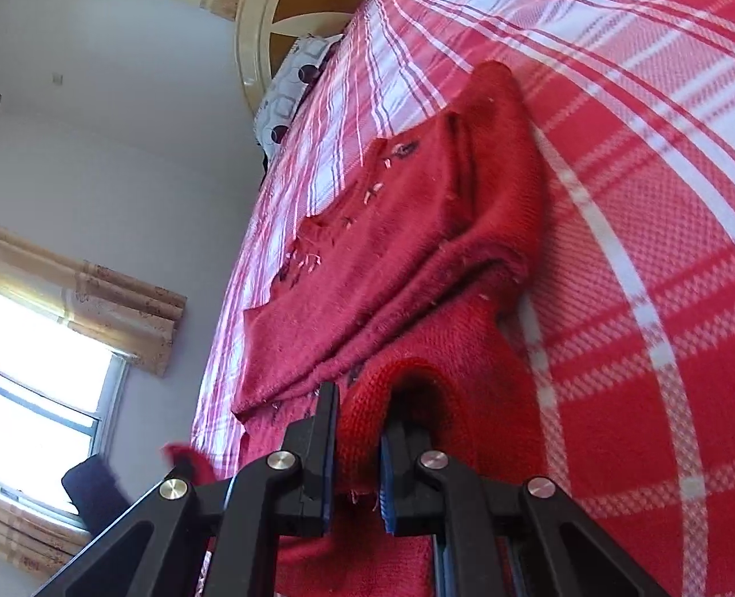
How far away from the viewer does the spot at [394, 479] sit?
7.0 cm
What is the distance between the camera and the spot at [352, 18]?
114.8 cm
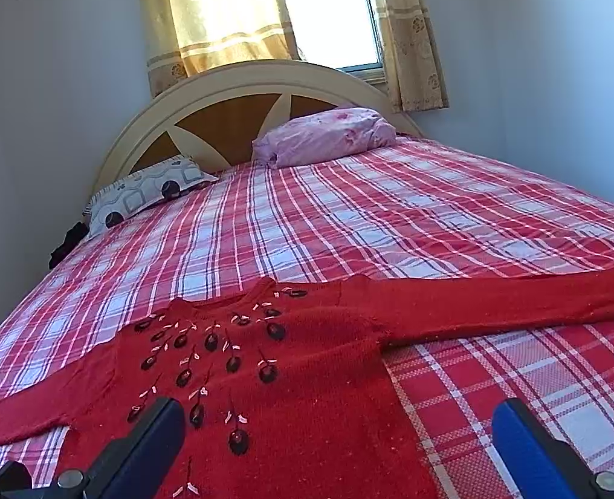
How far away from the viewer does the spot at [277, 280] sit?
58.3 cm
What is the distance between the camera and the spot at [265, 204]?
104.7 cm
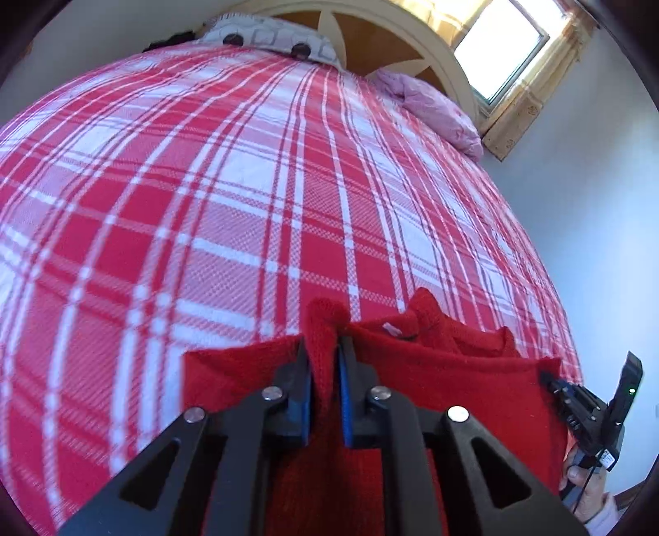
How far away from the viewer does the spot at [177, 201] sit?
14.2 cm
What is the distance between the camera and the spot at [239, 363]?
10.7 cm
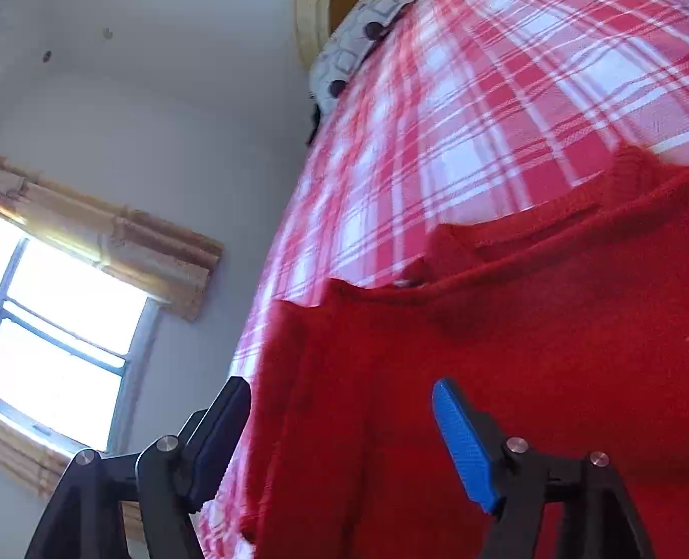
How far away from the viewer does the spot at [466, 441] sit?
7.7 cm
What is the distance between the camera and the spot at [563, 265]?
13.0 cm
